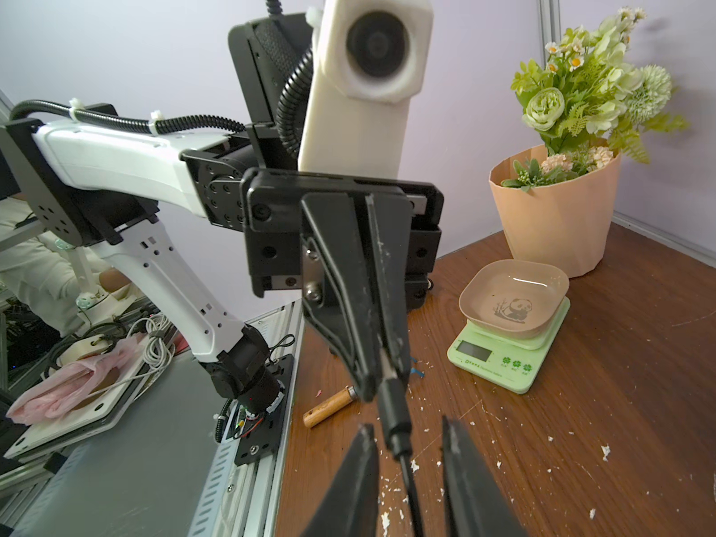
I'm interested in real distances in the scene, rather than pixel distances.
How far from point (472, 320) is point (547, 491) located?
0.668ft

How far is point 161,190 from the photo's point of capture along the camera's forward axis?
0.986 ft

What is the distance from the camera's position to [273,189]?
143mm

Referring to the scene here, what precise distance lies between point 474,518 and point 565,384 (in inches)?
15.69

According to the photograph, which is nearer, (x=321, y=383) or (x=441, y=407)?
(x=441, y=407)

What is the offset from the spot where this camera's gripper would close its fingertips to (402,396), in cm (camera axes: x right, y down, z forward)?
(-0.4, -1.4, 0.0)

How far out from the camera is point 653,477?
0.821 ft

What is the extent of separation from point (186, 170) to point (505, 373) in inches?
16.34

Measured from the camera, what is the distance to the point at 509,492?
299 mm

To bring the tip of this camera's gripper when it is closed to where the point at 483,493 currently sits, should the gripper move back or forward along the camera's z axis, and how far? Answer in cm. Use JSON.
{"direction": "back", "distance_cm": 3.0}

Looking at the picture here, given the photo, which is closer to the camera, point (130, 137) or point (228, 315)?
point (130, 137)

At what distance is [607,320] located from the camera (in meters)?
0.394

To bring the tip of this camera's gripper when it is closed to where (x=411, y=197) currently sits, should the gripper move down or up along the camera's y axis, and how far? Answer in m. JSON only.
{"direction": "up", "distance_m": 0.088}

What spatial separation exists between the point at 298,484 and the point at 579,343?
0.433 meters

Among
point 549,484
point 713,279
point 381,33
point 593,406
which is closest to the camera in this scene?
point 381,33

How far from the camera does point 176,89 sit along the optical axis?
0.616 m

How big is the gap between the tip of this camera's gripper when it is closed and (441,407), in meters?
0.360

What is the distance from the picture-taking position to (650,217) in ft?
1.638

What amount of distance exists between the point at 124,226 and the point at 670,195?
0.814 metres

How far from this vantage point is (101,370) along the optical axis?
29.44 inches

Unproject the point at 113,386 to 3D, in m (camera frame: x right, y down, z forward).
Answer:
(-0.531, 0.244, 0.746)

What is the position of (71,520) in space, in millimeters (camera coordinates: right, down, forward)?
(-465, 387, 568)

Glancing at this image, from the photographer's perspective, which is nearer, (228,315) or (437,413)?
(437,413)

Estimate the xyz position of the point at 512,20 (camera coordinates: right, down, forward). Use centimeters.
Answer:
(31.7, -47.4, 57.9)

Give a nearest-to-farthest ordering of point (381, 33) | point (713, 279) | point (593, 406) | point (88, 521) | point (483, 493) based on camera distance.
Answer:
point (483, 493) → point (381, 33) → point (593, 406) → point (713, 279) → point (88, 521)

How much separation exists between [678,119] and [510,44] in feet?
1.149

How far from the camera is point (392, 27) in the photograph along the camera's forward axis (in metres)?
0.109
